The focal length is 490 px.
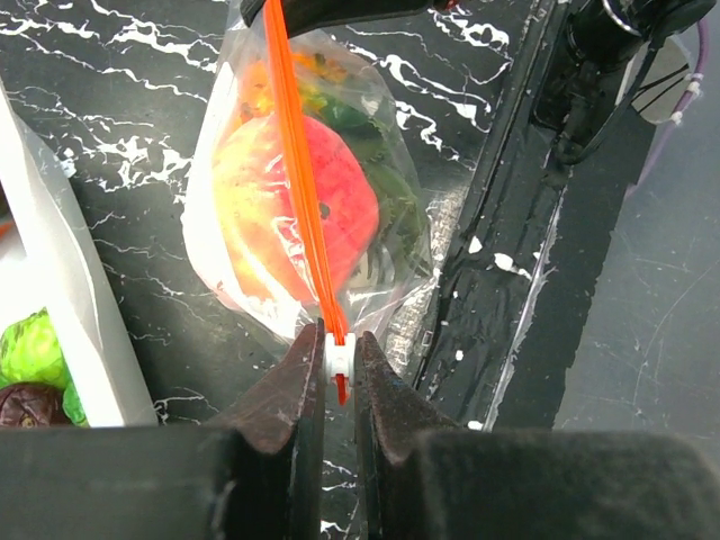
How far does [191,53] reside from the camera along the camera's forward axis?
1.341ft

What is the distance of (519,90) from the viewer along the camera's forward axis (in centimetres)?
44.3

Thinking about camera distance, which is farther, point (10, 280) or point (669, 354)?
point (669, 354)

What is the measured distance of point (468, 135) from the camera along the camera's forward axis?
0.431 metres

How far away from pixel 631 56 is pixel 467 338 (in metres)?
0.278

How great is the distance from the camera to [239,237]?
16.0 cm

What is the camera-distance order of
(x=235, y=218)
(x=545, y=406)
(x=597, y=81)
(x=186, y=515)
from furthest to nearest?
(x=597, y=81), (x=545, y=406), (x=235, y=218), (x=186, y=515)

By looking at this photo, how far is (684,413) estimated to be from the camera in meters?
0.424

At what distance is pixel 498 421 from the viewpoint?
1.312ft

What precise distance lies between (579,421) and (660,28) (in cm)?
30.9

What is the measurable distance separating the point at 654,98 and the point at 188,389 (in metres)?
0.487

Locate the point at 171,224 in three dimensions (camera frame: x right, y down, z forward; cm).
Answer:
(-15.2, -3.7, 38.8)

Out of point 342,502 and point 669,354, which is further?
point 669,354

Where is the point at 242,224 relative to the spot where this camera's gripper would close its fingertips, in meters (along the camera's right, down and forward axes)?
(-0.033, -0.035, 0.012)

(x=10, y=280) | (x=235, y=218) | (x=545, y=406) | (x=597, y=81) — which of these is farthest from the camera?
(x=597, y=81)

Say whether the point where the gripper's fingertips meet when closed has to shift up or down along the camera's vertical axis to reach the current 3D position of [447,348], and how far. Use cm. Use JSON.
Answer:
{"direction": "down", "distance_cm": 4.5}

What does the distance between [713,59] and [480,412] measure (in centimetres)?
40.8

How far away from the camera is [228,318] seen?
0.384 m

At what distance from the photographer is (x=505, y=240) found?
1.395 ft

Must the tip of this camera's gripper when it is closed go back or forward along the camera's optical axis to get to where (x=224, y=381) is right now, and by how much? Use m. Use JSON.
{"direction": "forward", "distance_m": 0.228}

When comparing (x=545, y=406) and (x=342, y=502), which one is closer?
(x=342, y=502)

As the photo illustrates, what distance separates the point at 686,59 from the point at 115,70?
521 millimetres

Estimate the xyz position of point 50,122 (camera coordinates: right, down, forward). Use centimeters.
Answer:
(-25.2, -12.0, 38.6)

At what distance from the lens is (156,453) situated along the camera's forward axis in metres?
0.032

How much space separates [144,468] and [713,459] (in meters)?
0.528

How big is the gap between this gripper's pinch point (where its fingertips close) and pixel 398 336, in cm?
25.9

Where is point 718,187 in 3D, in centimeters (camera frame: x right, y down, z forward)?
(33.3, -7.7, 45.7)
